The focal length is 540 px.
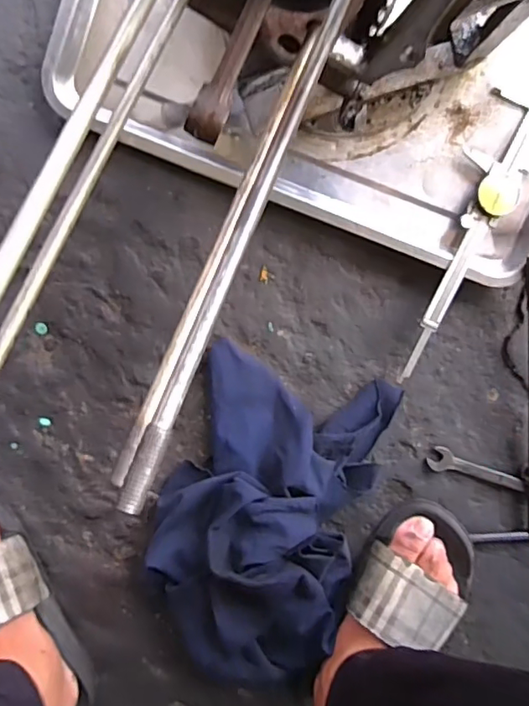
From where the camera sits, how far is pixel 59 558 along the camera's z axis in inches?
24.01

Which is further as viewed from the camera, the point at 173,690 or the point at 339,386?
the point at 173,690

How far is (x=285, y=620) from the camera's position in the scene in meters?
0.554

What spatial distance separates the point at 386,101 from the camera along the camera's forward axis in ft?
1.615

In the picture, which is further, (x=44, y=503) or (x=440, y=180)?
(x=44, y=503)

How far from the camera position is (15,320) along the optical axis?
166mm

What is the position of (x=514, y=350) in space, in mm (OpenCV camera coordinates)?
(250, -4, 543)

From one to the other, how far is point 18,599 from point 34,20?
1.850 ft

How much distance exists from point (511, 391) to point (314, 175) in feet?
0.966

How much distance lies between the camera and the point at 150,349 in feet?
1.853

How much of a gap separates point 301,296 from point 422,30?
360 millimetres

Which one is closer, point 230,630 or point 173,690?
point 230,630

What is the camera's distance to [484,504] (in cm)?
58.0

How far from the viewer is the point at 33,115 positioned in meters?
0.517

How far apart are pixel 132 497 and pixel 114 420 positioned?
1.560 feet

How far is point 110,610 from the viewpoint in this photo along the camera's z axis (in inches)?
24.29

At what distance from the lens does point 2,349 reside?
16.4 cm

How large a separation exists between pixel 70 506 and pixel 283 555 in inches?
9.52

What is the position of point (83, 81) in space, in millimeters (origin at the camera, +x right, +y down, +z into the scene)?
(-174, -261, 505)

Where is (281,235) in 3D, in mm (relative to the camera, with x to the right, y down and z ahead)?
(17, -117, 530)
